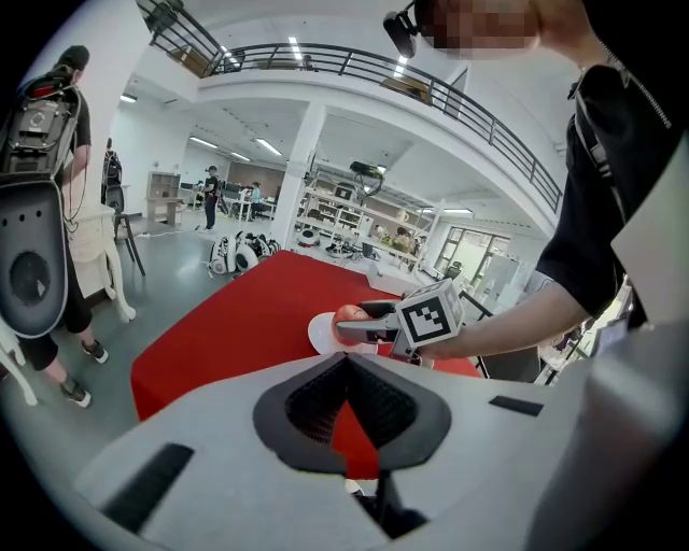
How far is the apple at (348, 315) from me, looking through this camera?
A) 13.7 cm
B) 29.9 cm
B) 29.9 cm
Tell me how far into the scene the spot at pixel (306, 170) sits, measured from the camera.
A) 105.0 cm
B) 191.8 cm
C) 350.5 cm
B) 191.8 cm
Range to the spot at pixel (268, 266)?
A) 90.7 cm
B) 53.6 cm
B) 53.6 cm
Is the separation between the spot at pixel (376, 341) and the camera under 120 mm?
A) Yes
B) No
B) No
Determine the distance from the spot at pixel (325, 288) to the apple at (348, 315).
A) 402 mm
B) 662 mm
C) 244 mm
C) 244 mm
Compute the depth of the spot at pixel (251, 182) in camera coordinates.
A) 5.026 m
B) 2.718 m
A) 5.026 m
